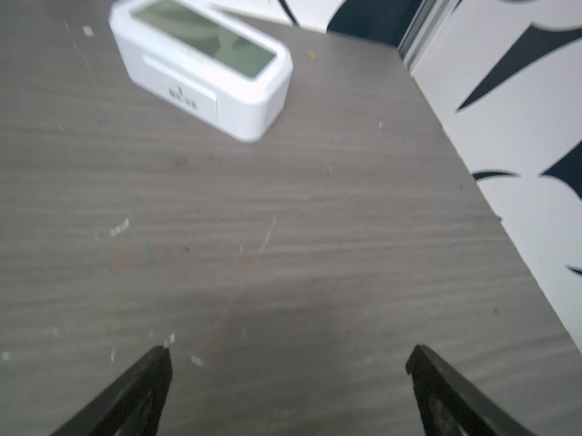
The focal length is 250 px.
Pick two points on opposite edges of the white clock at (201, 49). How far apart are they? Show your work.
True span ≈ 8.6 cm
Opposite edges: (172, 104), (222, 13)
Span in pixels = √((222 - 172)² + (104 - 13)²) = 104 px
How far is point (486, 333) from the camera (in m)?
0.184
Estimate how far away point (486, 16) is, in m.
0.335
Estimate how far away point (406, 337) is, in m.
0.167
